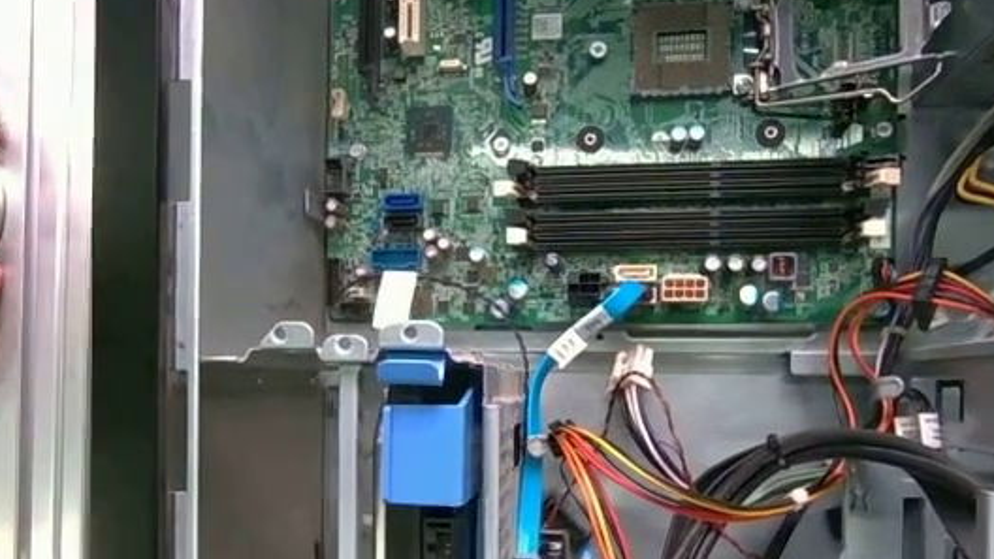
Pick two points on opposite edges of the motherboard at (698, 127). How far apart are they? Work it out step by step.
Real size: about 24.4 cm
Edges: (330, 127), (902, 127)
Size in pixels = 902 - 330 = 572 px
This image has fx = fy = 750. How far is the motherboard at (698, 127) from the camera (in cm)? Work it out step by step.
Distance = focal length * real size / size in pixels = 750 * 24.4 / 572 = 32.0 cm
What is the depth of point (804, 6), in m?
0.306
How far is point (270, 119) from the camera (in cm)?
28.9
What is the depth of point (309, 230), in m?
0.329
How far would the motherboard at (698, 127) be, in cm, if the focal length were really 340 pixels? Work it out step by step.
Distance = focal length * real size / size in pixels = 340 * 24.4 / 572 = 14.5 cm
